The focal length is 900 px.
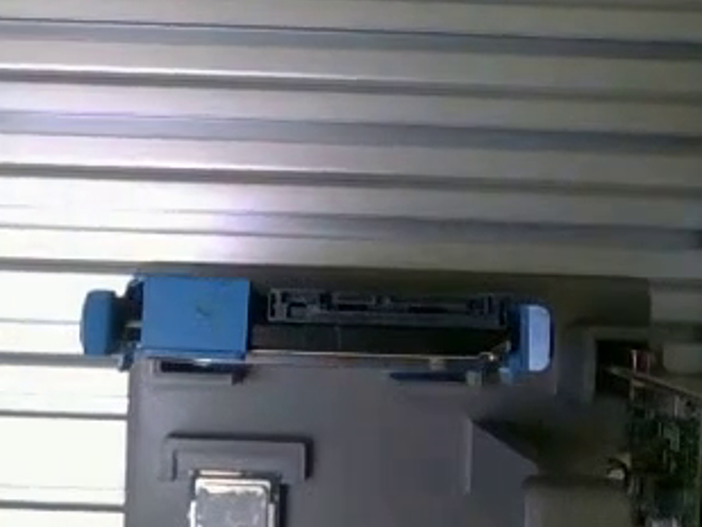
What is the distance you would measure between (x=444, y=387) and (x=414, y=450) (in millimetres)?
29

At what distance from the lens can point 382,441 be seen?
0.368m

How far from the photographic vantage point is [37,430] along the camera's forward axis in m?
0.371

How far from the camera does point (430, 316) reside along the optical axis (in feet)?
0.739

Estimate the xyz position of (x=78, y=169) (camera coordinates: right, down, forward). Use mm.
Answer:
(-115, -40, 379)

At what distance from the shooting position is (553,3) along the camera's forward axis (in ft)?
1.280

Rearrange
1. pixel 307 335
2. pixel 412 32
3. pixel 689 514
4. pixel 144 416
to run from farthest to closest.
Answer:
pixel 412 32
pixel 144 416
pixel 689 514
pixel 307 335

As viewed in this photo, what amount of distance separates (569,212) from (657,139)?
0.161ft

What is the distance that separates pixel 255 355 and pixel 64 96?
0.206 metres

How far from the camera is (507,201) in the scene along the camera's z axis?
0.385 m

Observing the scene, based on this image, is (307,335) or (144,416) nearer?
(307,335)

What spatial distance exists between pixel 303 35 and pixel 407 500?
7.89 inches

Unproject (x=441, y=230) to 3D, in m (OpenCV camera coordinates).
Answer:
(0.038, -0.013, 0.383)

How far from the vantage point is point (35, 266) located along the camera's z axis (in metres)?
0.376

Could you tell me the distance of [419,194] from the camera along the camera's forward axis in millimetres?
383

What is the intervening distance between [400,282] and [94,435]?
0.144 m

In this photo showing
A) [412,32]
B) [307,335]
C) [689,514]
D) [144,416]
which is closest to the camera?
[307,335]

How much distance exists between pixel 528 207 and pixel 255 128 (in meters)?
0.120

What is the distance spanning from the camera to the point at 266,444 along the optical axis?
35.5 centimetres

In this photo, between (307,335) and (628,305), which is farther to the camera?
(628,305)

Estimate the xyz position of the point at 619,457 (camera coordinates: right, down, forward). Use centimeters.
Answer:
(10.4, 7.6, 34.8)

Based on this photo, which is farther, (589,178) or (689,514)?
(589,178)

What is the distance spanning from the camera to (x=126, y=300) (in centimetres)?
22.3
